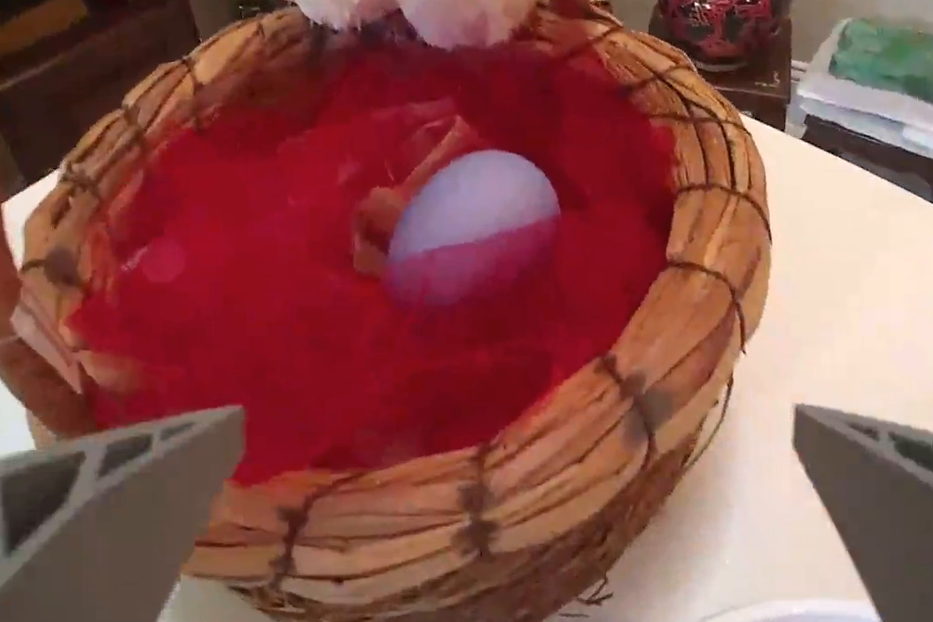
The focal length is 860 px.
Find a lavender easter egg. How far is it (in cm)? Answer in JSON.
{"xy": [476, 228], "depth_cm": 22.4}
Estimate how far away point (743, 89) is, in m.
1.396
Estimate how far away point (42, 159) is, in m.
1.097
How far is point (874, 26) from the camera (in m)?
1.360
